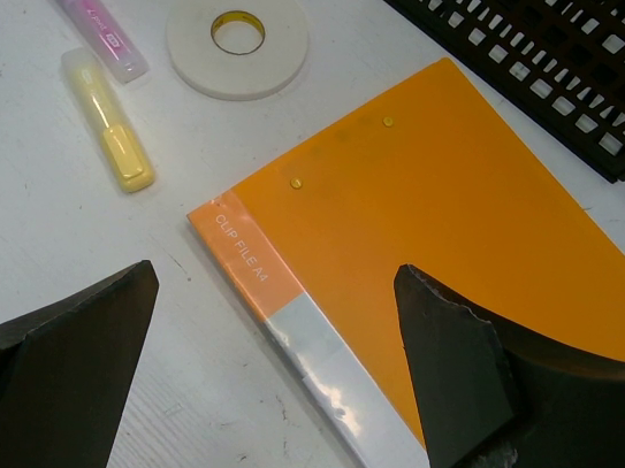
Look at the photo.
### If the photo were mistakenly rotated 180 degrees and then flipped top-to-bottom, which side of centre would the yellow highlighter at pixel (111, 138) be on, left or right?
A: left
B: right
B

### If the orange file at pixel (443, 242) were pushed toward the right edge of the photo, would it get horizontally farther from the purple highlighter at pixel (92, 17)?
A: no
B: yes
B

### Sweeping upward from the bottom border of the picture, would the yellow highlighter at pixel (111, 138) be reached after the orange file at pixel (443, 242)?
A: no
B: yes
B

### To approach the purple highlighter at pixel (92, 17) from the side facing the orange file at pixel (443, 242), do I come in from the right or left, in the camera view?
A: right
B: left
A

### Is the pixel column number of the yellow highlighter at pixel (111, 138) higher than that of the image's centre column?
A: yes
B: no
B

